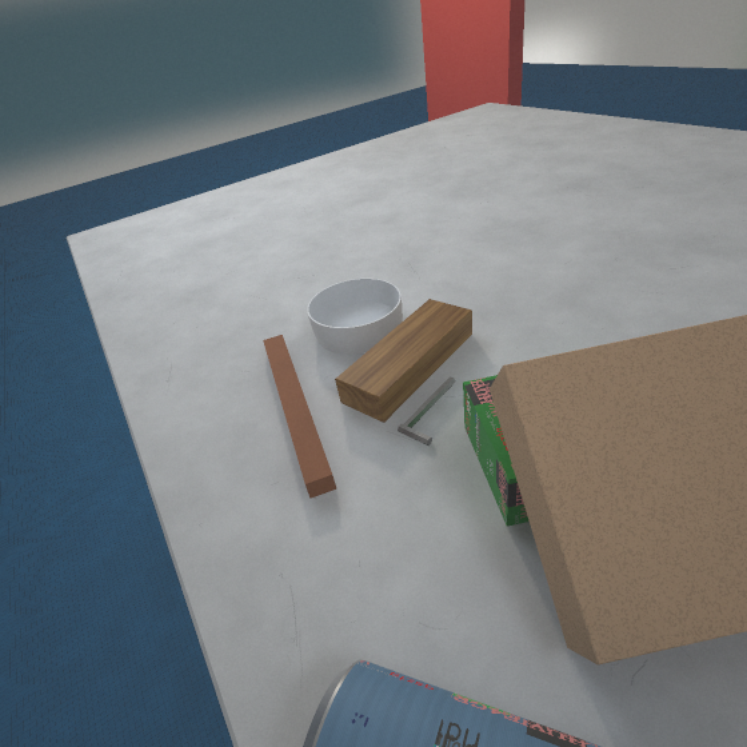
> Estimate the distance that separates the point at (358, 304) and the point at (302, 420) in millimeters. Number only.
152
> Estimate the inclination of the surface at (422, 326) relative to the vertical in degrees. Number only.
90
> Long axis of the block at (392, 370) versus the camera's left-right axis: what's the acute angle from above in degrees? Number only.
51
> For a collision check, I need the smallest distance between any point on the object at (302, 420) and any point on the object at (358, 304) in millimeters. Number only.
24
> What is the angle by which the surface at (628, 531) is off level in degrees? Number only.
32
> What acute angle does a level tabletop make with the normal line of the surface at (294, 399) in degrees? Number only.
90
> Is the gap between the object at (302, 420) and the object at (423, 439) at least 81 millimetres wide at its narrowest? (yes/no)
no
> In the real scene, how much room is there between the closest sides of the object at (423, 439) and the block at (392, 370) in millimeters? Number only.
13
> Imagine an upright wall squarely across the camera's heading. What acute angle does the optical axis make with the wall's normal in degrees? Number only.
38
